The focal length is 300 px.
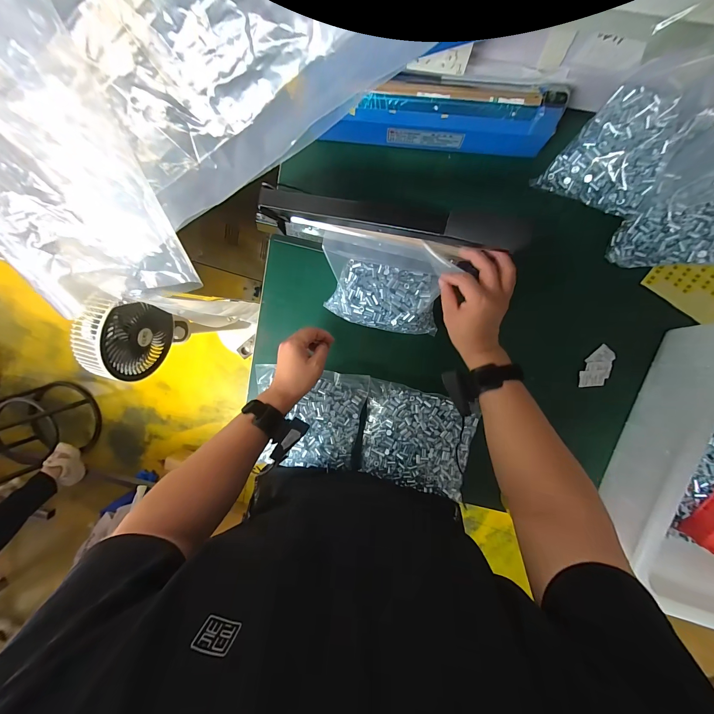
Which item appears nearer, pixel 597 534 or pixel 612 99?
pixel 597 534

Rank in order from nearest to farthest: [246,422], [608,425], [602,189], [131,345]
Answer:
[246,422] → [602,189] → [608,425] → [131,345]

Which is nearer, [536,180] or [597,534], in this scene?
[597,534]

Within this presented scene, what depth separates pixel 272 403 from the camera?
0.450 meters

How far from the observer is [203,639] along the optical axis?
0.183 meters

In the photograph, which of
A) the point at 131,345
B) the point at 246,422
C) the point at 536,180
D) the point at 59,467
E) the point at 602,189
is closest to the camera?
the point at 246,422

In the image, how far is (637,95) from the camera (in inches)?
17.25

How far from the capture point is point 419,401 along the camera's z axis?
0.593 metres

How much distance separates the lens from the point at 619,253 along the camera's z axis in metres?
0.525

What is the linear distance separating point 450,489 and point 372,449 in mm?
171

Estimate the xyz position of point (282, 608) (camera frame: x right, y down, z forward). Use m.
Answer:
(-0.085, 0.286, 0.345)

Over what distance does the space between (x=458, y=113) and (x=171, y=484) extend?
0.670 meters

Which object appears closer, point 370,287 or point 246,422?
point 246,422

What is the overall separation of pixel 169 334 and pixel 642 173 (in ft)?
3.316

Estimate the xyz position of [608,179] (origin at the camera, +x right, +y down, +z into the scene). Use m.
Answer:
(0.390, -0.275, 0.469)

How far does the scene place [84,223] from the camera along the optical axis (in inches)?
4.27

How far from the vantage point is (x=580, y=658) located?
279mm

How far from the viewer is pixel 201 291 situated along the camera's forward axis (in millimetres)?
694

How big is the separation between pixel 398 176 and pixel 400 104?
0.551 feet

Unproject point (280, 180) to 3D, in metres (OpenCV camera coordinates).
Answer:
(-0.145, -0.338, 0.578)

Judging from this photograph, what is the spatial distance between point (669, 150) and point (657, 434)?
1.413 ft

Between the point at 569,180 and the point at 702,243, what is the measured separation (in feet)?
0.713

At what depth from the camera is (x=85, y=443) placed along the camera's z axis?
57.27 inches
